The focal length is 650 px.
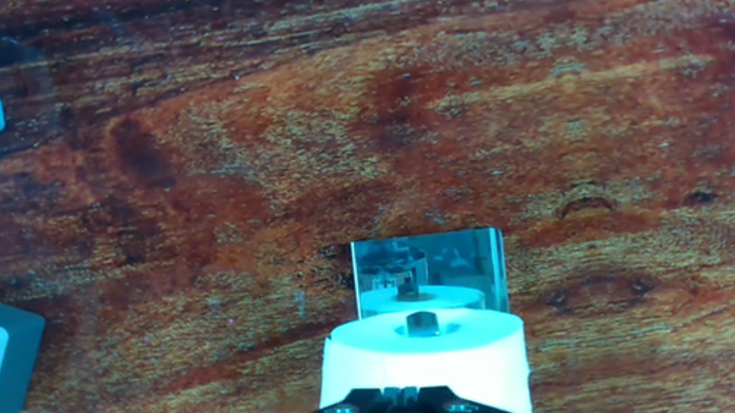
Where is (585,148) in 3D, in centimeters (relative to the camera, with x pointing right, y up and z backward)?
(14.6, 3.9, -43.3)

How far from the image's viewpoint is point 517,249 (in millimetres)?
438

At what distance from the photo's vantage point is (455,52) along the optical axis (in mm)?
436

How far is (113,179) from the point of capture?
0.45m

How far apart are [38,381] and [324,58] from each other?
0.973ft

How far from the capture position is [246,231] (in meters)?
0.45

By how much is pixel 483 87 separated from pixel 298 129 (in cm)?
12.7

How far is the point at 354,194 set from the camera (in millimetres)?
444

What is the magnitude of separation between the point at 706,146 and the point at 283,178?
285mm

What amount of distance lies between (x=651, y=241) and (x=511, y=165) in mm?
108

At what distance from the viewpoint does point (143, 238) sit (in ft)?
1.49

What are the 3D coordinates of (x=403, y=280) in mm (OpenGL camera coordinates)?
(24, -50, -437)

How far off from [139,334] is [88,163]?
0.12 metres

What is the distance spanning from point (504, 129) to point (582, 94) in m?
0.06

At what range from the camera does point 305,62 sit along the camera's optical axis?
0.44 m

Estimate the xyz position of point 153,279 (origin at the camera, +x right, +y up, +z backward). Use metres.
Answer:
(-0.146, -0.050, -0.455)

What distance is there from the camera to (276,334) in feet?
1.48

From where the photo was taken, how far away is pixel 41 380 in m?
0.46
